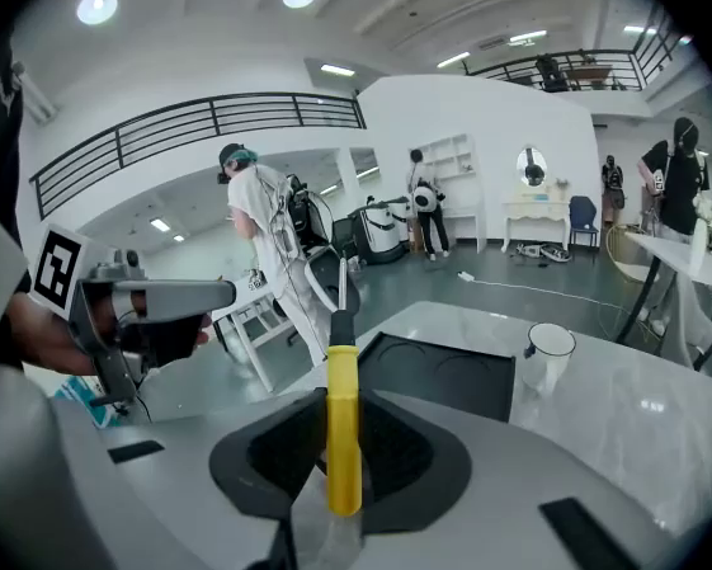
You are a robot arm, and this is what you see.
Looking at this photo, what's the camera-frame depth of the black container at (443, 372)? 267 mm
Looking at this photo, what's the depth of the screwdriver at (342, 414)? 95 mm
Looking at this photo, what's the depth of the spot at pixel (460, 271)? 2516 mm
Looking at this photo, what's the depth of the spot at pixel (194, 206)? 3554 mm
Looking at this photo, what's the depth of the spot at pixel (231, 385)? 1510 mm
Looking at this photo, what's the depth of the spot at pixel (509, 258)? 2440 mm
